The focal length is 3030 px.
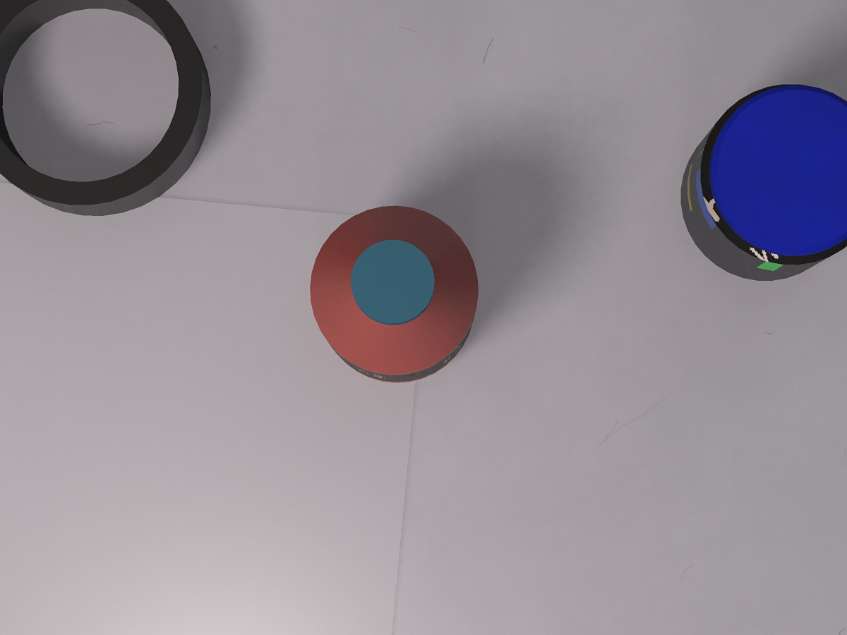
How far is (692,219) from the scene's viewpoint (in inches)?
47.29

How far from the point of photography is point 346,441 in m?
1.230

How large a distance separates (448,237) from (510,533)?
159 millimetres

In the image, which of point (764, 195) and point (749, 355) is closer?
point (764, 195)

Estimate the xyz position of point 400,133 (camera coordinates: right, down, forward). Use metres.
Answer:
(-0.009, -0.075, 1.238)

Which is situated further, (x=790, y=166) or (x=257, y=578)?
(x=257, y=578)

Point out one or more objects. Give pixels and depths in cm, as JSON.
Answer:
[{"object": "jar", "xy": [771, 183], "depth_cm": 111.9}]

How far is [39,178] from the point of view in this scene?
1188 mm

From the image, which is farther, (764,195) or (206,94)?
(206,94)

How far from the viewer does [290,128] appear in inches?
48.74

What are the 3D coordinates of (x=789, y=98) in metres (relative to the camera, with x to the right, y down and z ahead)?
(0.135, -0.081, 1.121)

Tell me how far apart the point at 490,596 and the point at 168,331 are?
16.9 centimetres

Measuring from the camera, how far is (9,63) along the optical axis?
123.6 centimetres

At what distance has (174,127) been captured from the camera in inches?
46.81

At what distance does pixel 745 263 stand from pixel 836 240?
0.061 metres

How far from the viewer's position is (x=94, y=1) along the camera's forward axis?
1.222 metres

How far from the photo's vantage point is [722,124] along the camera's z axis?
1138 millimetres

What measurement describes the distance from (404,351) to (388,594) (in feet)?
0.489
